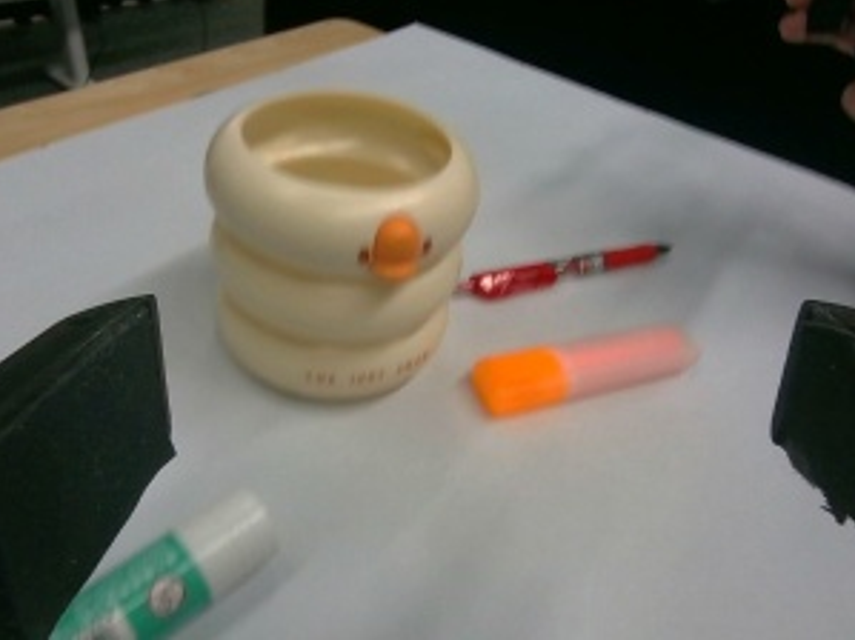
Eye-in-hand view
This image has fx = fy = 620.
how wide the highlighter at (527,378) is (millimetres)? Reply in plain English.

The real width of the highlighter at (527,378) is roughly 25 millimetres.

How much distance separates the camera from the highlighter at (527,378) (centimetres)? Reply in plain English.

The depth of the highlighter at (527,378) is 26.7 centimetres.

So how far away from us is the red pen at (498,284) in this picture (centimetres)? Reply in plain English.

The distance from the camera to the red pen at (498,284) is 32.6 centimetres.

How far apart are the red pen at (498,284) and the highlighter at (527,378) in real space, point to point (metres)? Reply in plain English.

The segment joining the red pen at (498,284) and the highlighter at (527,378) has a length of 0.073 metres.

